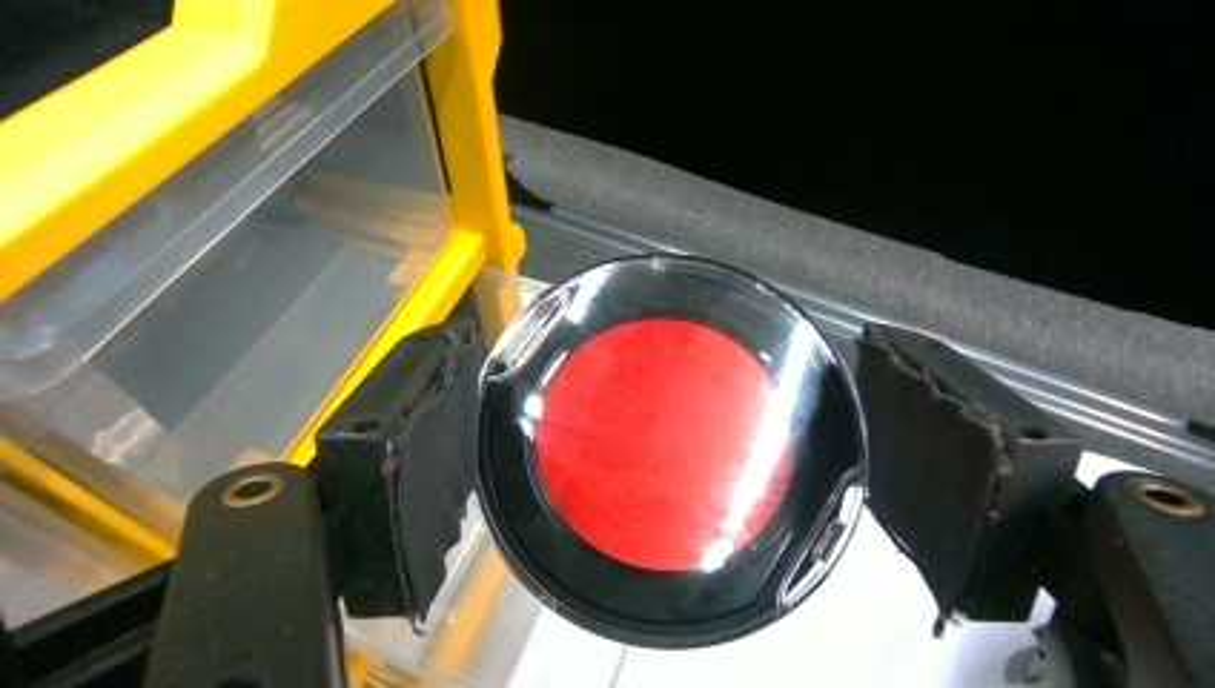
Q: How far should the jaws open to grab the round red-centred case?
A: approx. 5.1 centimeters
